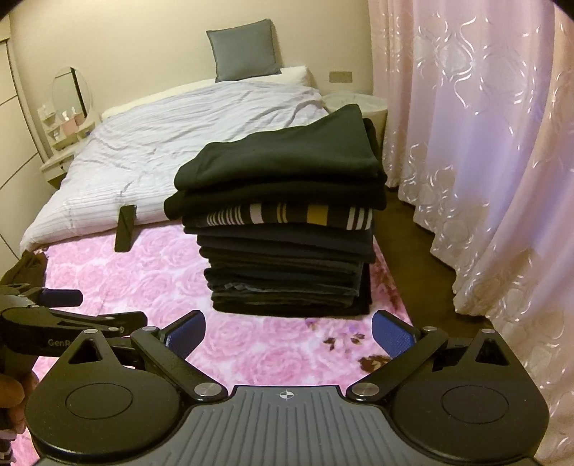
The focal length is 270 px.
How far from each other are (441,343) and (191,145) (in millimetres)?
1167

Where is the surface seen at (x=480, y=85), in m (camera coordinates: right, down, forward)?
(0.633, -0.545, 0.588)

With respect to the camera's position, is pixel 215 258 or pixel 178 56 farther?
pixel 178 56

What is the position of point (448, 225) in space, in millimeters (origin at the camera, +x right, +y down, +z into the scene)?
(722, -109, 1066)

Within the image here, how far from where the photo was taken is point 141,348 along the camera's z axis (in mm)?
71

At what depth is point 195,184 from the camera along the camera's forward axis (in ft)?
1.230

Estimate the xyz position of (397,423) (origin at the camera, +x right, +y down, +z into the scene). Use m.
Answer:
(0.023, 0.038, 0.045)

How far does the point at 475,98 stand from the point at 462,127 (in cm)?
16.5

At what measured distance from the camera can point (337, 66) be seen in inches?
58.16

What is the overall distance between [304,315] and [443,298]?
873mm

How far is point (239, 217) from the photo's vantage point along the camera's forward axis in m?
0.405

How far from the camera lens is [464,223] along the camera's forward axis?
97.0cm

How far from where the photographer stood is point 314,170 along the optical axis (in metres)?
0.347

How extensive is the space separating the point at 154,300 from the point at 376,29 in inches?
67.37

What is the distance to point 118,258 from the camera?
725mm

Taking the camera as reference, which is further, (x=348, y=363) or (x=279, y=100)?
(x=279, y=100)

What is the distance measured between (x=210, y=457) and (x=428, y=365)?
63 millimetres

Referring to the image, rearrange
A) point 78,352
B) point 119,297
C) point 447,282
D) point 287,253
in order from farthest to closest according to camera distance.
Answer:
point 447,282, point 119,297, point 287,253, point 78,352

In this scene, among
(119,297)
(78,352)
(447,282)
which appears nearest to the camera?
(78,352)

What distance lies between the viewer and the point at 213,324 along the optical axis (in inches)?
21.11

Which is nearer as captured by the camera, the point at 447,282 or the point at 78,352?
the point at 78,352

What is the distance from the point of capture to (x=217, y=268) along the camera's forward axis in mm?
497

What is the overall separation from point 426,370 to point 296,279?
41.7 cm
